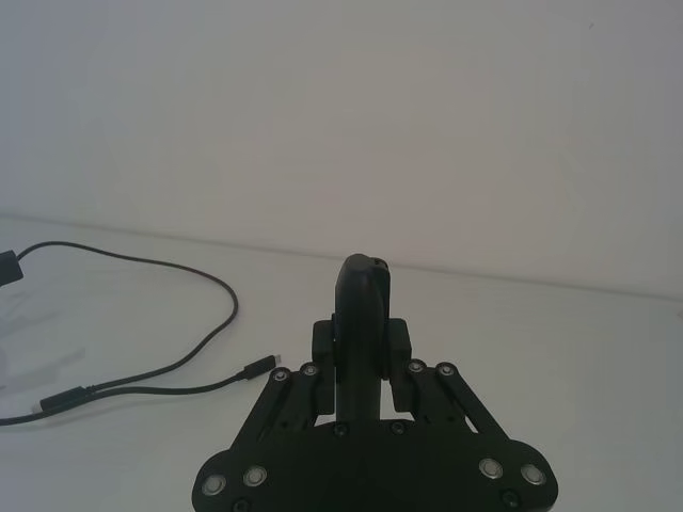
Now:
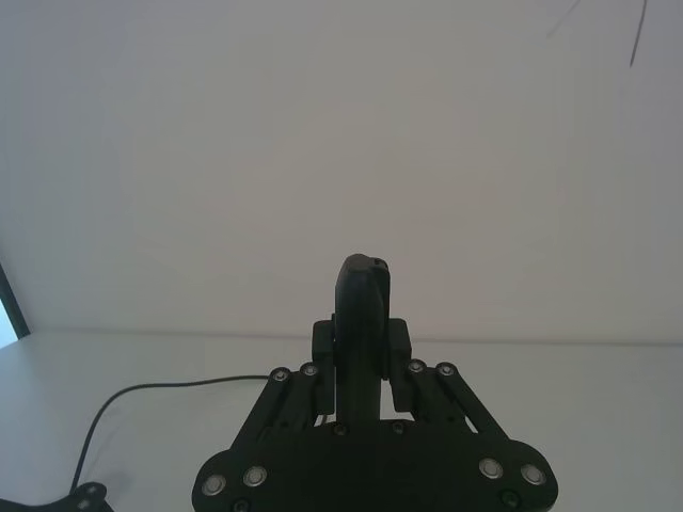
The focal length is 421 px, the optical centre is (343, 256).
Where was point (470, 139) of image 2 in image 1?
[438, 48]
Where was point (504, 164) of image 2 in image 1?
[467, 82]
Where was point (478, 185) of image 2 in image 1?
[438, 100]
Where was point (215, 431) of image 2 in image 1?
[133, 316]
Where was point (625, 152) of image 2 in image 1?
[587, 87]
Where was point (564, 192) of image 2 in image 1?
[520, 121]
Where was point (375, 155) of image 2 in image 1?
[337, 50]
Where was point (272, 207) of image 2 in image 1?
[220, 94]
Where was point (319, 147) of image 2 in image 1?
[278, 32]
